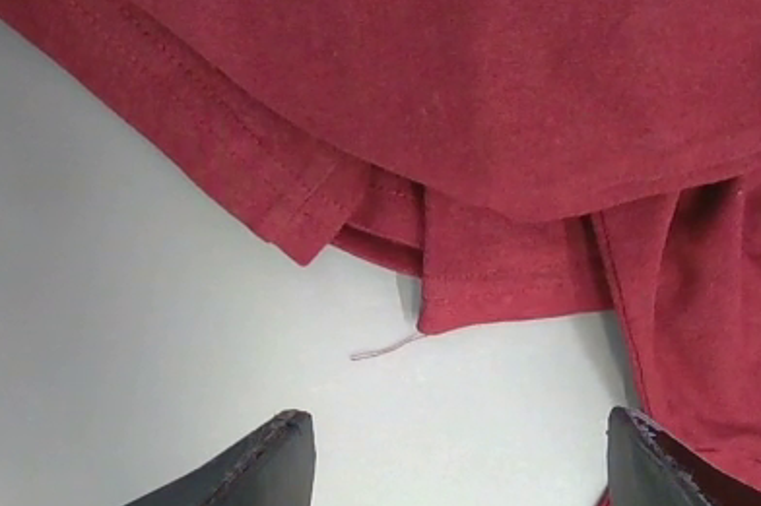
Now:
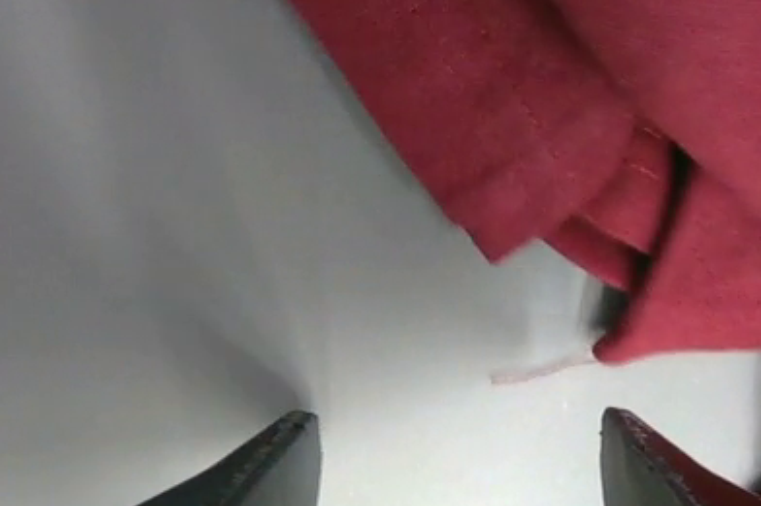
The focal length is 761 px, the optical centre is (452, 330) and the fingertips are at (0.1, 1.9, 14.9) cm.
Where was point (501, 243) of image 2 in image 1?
[304, 252]
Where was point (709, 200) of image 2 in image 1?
[445, 204]
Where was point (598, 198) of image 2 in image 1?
[363, 213]
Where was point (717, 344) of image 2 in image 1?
[513, 312]
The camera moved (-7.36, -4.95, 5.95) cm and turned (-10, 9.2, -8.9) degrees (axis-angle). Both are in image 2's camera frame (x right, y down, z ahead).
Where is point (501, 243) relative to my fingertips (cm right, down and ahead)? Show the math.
In image 1: (304, 252)
Lens distortion: small
Corrected for the turn = (304, 252) rotated by (10, -9.2, 8.9) degrees = (190, 73)
Shift in x = 190 − 501 = -311 px
Pixels from centre = 190 − 452 = -262 px
Depth = (focal length × move right − pixels from centre × move ahead) ÷ shift = (761 × (-7.36) − (-262) × 5.95) ÷ (-311) = (-5600.96 − (-1558.9)) ÷ (-311) = -4042.06 ÷ (-311) = 13.0 cm
Right of the camera = (x − centre x) × depth ÷ focal length = (501 − 452) × 13.0 ÷ 761 = 0.8 cm
Down from the camera = (y − centre y) × depth ÷ focal length = (243 − 330) × 13.0 ÷ 761 = -1.5 cm
Offset = (right, down, depth) − fingertips = (0.8, -1.5, 13.0) − (0.1, 1.9, 14.9) = (0.7, -3.4, -1.9) cm
Would the fingertips close on that exact spot? no
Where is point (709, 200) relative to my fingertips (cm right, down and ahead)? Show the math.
In image 1: (445, 204)
Lens distortion: small
Corrected for the turn = (445, 204) rotated by (10, -9.2, 8.9) degrees = (350, 50)
Shift in x = 350 − 709 = -359 px
Pixels from centre = 350 − 452 = -102 px
Depth = (focal length × move right − pixels from centre × move ahead) ÷ shift = (761 × (-7.36) − (-102) × 5.95) ÷ (-359) = (-5600.96 − (-606.9)) ÷ (-359) = -4994.06 ÷ (-359) = 13.9 cm
Right of the camera = (x − centre x) × depth ÷ focal length = (709 − 452) × 13.9 ÷ 761 = 4.7 cm
Down from the camera = (y − centre y) × depth ÷ focal length = (200 − 330) × 13.9 ÷ 761 = -2.4 cm
Offset = (right, down, depth) − fingertips = (4.7, -2.4, 13.9) − (0.1, 1.9, 14.9) = (4.6, -4.3, -1.0) cm
Would the fingertips close on that exact spot? no
